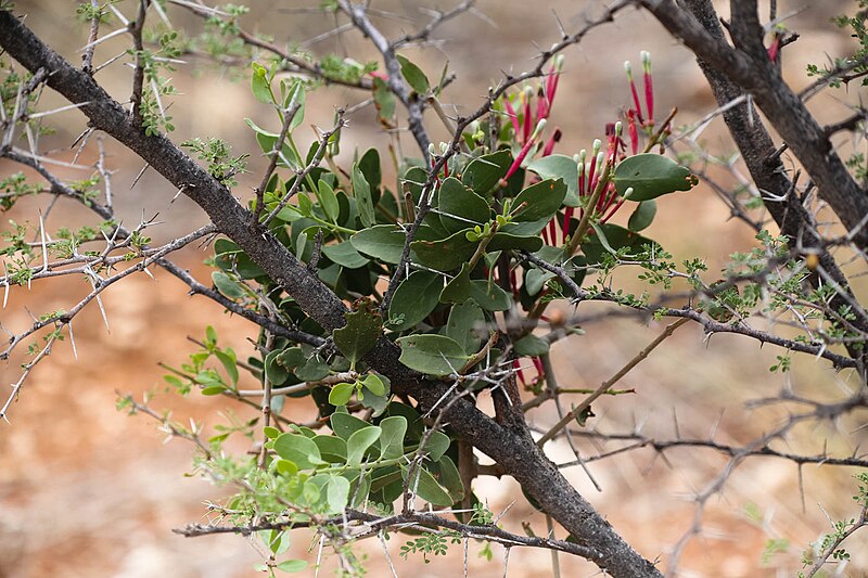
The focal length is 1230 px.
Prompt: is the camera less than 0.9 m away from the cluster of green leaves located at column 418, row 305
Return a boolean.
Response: True

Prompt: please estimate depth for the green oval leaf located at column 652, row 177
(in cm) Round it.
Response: 52 cm.

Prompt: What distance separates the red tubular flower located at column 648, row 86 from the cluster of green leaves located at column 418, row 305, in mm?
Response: 150 mm.

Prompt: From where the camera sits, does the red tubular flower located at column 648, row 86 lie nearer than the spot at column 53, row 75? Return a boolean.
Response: False

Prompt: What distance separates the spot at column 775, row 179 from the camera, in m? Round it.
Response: 0.55 m.

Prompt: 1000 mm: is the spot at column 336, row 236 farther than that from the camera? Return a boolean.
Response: False

